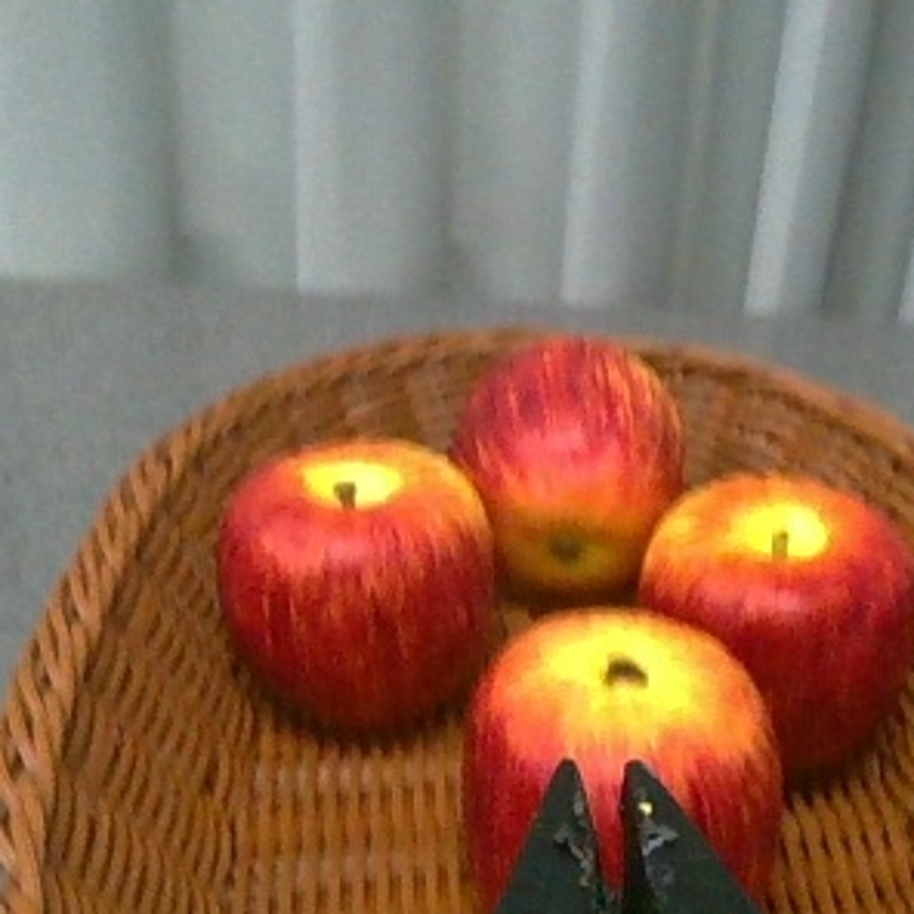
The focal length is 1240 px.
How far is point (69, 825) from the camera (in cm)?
23.3
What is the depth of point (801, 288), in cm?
65.3
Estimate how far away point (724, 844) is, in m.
0.235
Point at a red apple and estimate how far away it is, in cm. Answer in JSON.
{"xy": [353, 541], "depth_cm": 28.9}
